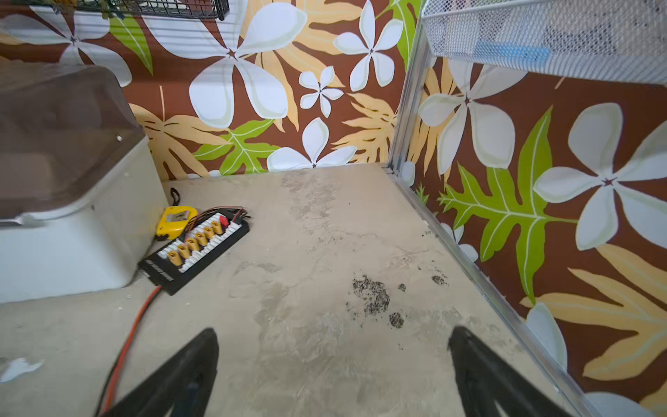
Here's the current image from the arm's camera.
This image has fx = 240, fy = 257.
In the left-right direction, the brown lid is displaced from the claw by 0.248 meters to the left.
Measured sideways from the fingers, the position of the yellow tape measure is 0.244 meters to the left.
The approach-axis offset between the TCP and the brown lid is 0.160 meters.
